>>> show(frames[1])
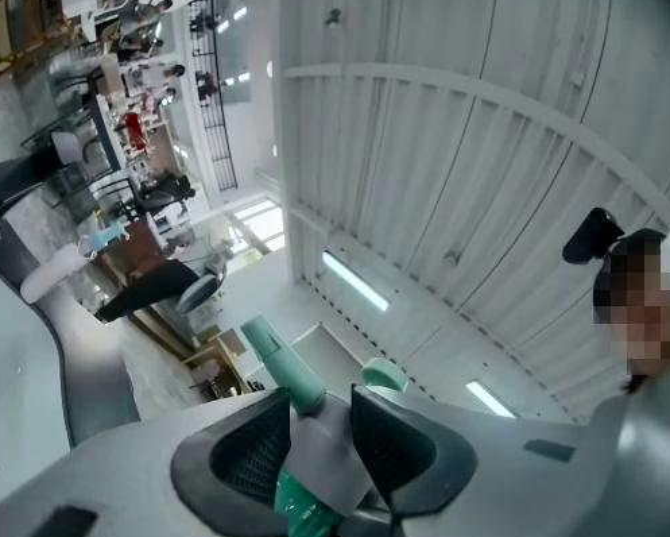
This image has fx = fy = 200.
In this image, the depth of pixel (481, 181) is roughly 1.41 m.
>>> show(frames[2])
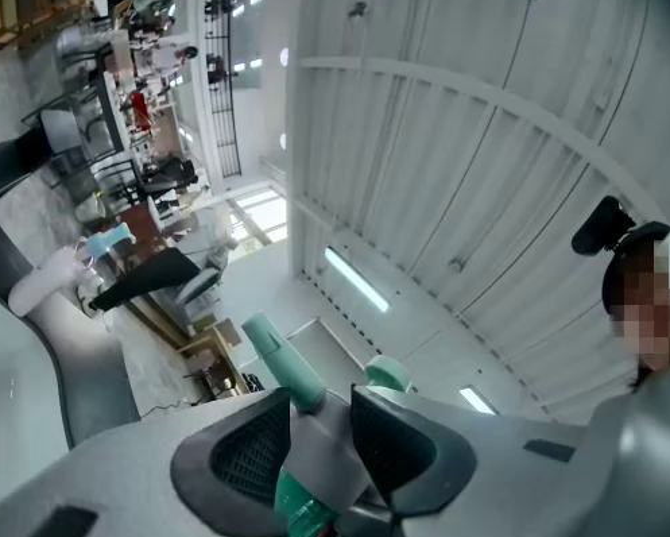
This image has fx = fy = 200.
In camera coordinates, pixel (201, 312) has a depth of 3.59 m.
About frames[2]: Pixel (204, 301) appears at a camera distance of 3.50 m.
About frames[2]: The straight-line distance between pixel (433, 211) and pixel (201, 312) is 4.29 m.
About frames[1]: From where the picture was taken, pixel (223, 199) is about 6.86 m away.
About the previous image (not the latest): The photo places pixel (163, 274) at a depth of 1.36 m.
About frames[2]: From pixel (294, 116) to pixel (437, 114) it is 1.78 m.
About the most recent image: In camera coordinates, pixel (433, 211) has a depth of 1.88 m.
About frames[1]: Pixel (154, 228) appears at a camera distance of 1.84 m.
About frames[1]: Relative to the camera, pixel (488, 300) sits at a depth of 1.79 m.
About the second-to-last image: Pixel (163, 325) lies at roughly 2.47 m from the camera.
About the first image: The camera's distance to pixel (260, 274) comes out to 4.76 m.
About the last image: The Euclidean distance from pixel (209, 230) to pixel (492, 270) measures 2.53 m.
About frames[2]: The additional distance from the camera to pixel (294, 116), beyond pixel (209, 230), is 0.76 m.
